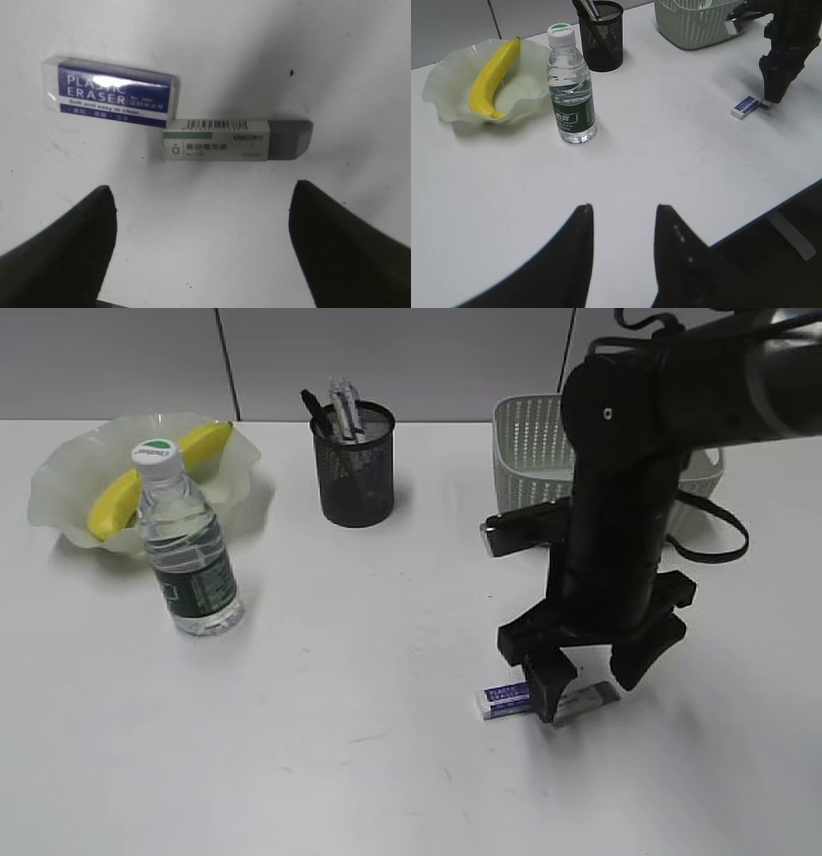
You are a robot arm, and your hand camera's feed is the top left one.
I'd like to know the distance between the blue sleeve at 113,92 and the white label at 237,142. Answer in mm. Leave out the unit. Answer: 56
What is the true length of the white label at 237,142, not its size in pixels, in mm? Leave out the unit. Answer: 46
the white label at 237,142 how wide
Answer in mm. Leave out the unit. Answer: 18
